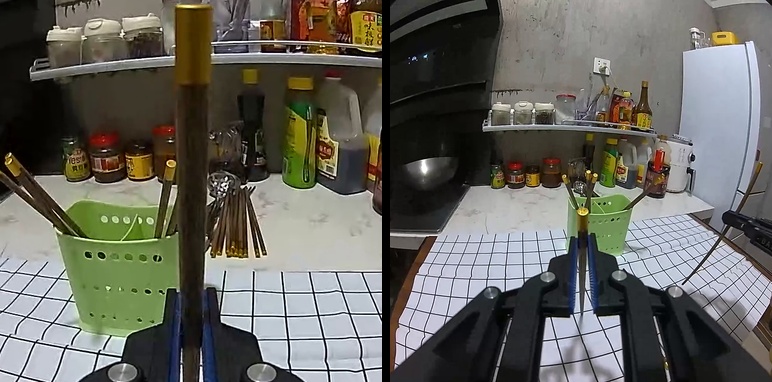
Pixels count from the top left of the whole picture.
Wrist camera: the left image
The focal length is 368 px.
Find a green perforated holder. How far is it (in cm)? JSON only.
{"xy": [120, 265], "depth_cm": 35.6}
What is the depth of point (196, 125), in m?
0.07
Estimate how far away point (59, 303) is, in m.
0.45
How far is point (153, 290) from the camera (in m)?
0.36
